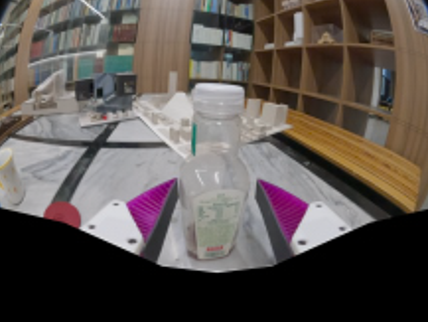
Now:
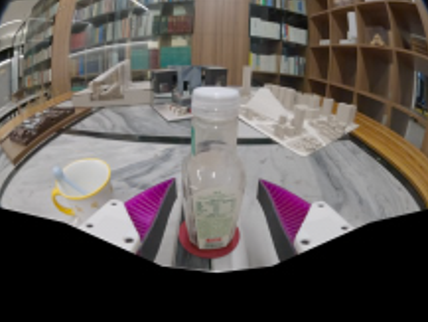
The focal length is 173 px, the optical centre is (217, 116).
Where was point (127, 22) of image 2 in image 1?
[77, 31]
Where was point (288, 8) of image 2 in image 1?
[234, 14]
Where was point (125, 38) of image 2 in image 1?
[75, 47]
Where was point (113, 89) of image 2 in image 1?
[49, 99]
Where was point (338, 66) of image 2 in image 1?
[283, 69]
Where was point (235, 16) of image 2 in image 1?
[178, 24]
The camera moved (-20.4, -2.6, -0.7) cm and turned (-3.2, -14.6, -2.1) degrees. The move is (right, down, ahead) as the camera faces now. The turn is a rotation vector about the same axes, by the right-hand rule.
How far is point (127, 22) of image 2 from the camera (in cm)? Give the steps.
In image 1: (77, 31)
Lens distortion: too large to triangulate
Depth by eye: about 196.7 cm
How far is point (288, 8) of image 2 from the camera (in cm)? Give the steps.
In image 1: (234, 14)
Lens distortion: too large to triangulate
Depth by eye: about 205.7 cm
